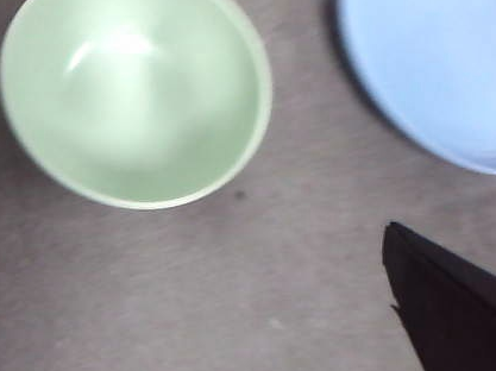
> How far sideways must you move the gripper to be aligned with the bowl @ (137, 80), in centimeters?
left by 3.2 cm
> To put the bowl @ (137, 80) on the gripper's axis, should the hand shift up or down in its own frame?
down
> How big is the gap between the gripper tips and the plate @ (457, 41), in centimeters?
~34.4 cm
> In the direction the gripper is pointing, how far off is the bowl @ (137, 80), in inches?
~8.6 in
